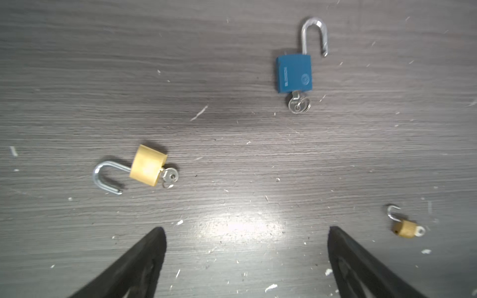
Prompt: What movement along the gripper's own three axes takes its tips to the shackle seen at (313, 21)? I need it in centimeters.
Response: 7.9 cm to the right, then 11.7 cm up, then 16.0 cm forward.

Prompt: The padlock seen at (146, 170) is on the left or the right of the end effector?
Response: Left.

Prompt: Report the distance the padlock seen at (146, 170) lies ahead of the fingertips along the gripper's heading. I need it in centimeters.
Response: 8.0 cm.

